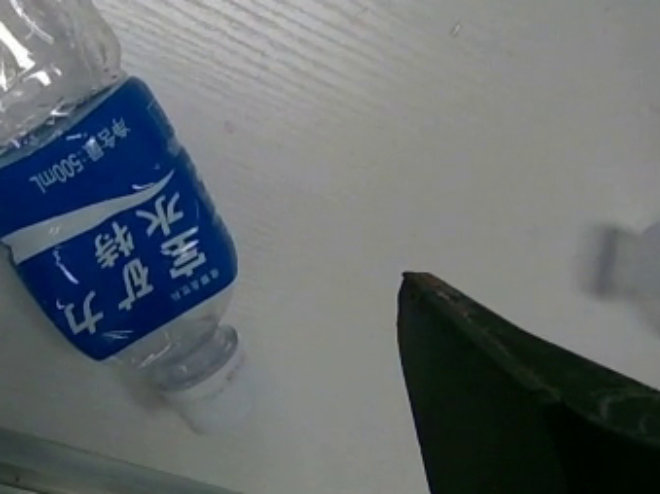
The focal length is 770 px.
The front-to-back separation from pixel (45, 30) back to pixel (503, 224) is 12.0 cm.
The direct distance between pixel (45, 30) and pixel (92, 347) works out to 9.5 cm.
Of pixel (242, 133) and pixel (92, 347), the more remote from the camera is pixel (242, 133).
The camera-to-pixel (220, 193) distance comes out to 28.2 cm.
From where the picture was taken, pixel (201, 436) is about 29.7 cm away.
